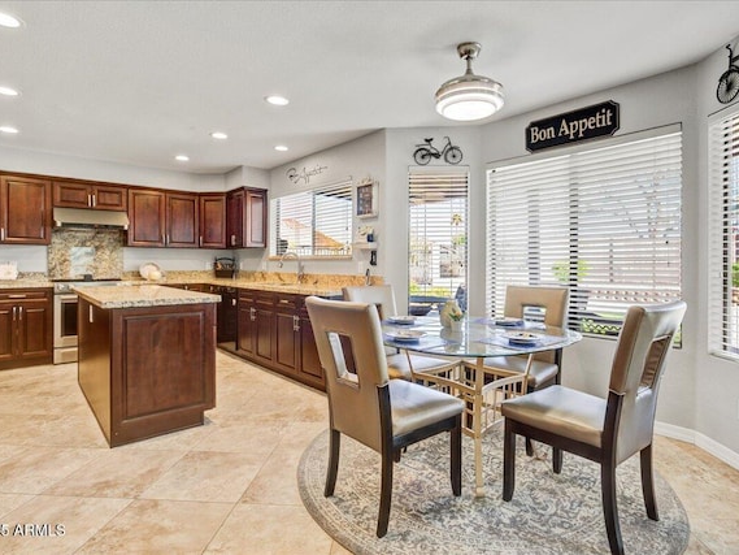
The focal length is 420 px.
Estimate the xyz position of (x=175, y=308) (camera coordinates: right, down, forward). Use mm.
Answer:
(-1318, 213, 2936)

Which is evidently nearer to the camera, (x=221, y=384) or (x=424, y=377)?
(x=424, y=377)

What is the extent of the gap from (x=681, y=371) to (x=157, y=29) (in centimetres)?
389

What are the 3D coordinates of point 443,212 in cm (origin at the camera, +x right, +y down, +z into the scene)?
(71, -62, 399)

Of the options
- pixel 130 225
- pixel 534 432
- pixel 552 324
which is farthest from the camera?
pixel 130 225

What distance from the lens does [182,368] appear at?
118 inches

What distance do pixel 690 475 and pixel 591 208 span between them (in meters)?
1.89

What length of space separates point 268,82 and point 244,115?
0.80 meters

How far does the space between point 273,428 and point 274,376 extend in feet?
4.57

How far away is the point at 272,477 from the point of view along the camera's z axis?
2332 mm

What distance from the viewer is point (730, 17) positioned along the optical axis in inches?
85.5

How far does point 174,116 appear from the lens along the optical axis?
3.85 metres

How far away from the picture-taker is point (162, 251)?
616 cm

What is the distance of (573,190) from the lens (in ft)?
10.9

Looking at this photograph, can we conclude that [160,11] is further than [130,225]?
No

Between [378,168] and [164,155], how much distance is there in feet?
9.35

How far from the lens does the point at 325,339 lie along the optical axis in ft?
6.46

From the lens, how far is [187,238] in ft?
19.9

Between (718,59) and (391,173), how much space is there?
2.50m

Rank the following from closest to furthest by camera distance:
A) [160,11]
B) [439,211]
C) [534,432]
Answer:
[534,432], [160,11], [439,211]

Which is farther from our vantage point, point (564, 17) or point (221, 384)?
point (221, 384)

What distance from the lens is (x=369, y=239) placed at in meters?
4.17

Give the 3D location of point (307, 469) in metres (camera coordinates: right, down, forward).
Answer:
(-0.35, 1.09, 2.40)
